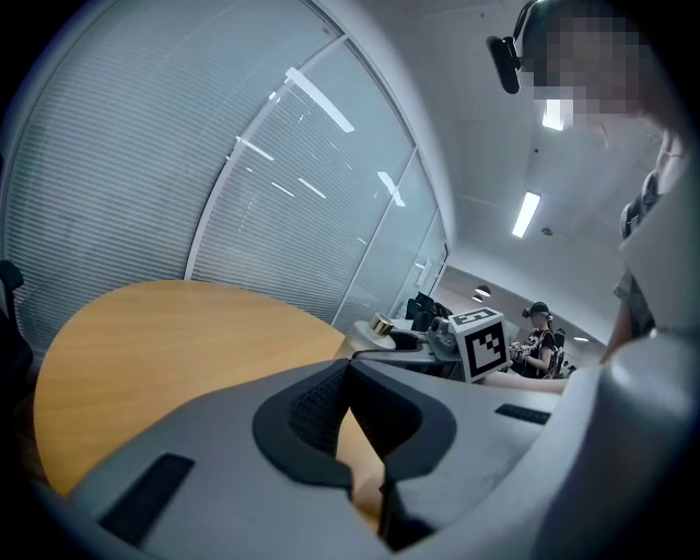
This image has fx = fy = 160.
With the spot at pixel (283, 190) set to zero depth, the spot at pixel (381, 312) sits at 1.32 metres.
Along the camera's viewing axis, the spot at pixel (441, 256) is 3.11 metres out.
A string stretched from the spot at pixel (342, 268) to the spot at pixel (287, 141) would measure 0.89 metres.
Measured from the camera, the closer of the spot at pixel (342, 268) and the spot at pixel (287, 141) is the spot at pixel (287, 141).
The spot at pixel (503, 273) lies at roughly 2.85 metres from the camera.
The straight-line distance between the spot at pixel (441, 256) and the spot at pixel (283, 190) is 3.24 metres.
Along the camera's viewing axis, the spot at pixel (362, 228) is 1.22 metres out.
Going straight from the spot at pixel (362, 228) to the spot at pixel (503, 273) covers 3.66 metres.
